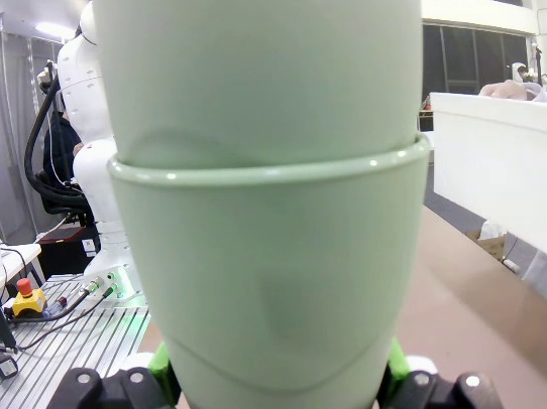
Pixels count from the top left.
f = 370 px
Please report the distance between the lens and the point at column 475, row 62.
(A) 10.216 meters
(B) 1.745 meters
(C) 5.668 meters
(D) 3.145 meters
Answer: (C) 5.668 meters
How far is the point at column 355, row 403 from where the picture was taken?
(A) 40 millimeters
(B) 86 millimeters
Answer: (B) 86 millimeters
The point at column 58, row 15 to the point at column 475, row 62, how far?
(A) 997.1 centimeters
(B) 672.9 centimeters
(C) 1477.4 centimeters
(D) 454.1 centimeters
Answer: (B) 672.9 centimeters
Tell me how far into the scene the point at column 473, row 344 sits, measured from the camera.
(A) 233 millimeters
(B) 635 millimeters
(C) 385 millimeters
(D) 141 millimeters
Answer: (C) 385 millimeters
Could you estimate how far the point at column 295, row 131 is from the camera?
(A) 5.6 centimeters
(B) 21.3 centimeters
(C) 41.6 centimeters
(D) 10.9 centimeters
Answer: (A) 5.6 centimeters
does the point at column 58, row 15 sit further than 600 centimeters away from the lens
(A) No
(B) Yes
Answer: (A) No
